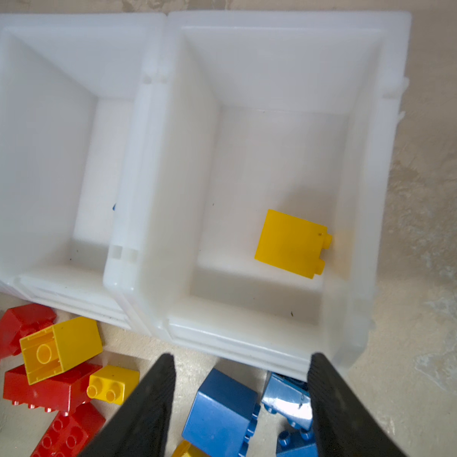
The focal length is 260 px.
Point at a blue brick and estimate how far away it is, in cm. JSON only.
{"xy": [219, 427], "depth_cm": 16.6}
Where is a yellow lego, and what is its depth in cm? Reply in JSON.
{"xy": [67, 343], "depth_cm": 19.1}
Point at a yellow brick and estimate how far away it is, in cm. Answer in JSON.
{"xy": [113, 381], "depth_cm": 19.9}
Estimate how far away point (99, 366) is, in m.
0.22
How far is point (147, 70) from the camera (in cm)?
14.1
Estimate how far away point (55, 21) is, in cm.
15.8
